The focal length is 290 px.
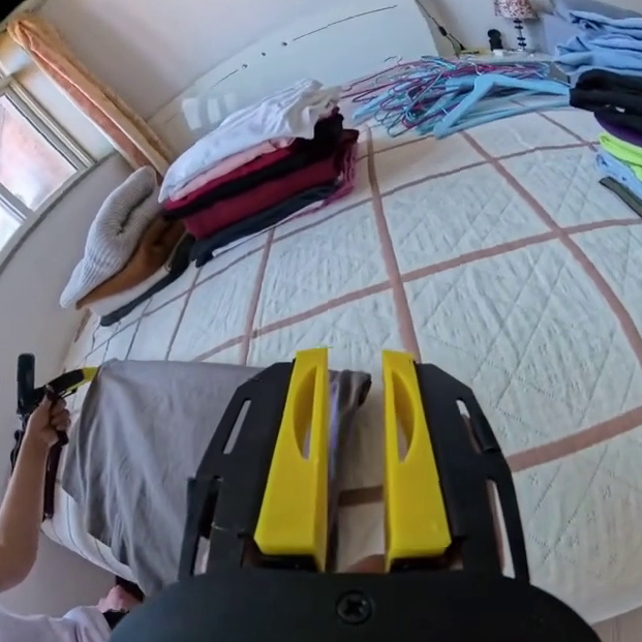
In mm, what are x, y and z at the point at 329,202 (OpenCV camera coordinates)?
(9, -193, 461)

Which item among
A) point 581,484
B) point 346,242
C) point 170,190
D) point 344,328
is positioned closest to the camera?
point 581,484

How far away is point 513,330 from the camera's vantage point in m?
0.195

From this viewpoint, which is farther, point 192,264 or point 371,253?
point 192,264

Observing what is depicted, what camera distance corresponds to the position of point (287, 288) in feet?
1.207

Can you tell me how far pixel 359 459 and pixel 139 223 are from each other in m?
0.656

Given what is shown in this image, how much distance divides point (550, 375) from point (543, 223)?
182 millimetres

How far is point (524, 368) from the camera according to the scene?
0.569ft

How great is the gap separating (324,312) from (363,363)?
0.282ft

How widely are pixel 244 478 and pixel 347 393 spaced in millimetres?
142

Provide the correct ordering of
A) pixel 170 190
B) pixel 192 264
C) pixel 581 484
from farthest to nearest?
pixel 192 264 > pixel 170 190 > pixel 581 484

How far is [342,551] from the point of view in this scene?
161mm

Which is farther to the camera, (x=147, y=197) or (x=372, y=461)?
(x=147, y=197)

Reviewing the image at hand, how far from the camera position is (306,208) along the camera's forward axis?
0.459 metres

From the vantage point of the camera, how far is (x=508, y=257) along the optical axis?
24.0 centimetres

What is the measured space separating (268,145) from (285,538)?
17.26 inches

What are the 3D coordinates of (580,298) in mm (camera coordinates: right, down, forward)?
(209, -32, 180)

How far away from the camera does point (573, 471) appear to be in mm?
118

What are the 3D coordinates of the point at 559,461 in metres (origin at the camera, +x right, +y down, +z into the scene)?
(0.151, 0.081, 0.126)

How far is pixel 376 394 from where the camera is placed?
0.718ft

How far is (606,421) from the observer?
0.399ft

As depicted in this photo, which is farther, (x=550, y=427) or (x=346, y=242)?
(x=346, y=242)

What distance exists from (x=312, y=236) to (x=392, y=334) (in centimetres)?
23.2
